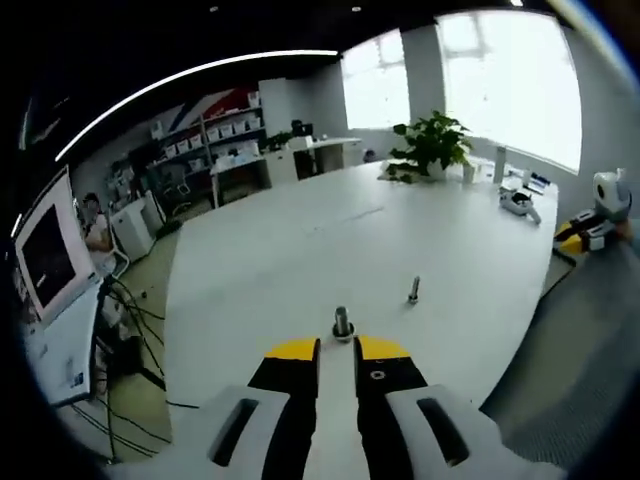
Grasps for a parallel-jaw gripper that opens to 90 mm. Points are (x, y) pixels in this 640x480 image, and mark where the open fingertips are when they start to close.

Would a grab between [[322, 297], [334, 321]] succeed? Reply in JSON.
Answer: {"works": false, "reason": "finger_hits_object"}

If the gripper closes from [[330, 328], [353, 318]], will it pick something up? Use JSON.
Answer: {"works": true}

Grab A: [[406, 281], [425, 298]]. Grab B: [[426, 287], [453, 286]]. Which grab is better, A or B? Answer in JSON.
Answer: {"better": "A", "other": "misses"}

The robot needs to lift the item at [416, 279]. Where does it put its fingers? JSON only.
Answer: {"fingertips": [[400, 291], [428, 289]]}

